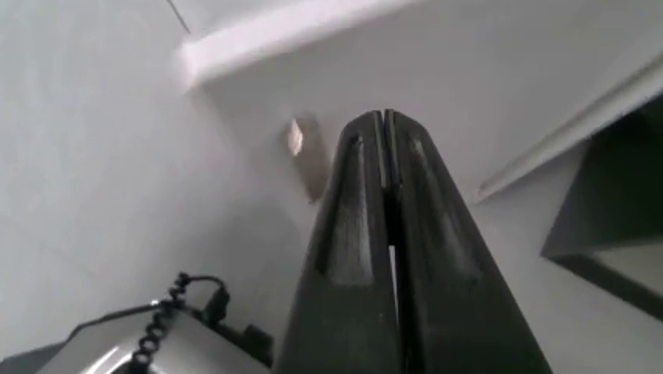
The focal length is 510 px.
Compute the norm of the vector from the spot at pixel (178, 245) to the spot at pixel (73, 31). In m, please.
0.504 m
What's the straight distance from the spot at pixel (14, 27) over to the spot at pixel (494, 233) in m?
1.050 m
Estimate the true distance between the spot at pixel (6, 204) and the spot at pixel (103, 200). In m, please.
0.188 m
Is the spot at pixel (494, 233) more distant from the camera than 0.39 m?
Yes
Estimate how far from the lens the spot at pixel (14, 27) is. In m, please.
1.044 m
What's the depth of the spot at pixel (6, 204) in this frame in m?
0.972 m
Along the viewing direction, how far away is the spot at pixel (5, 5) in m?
1.059 m
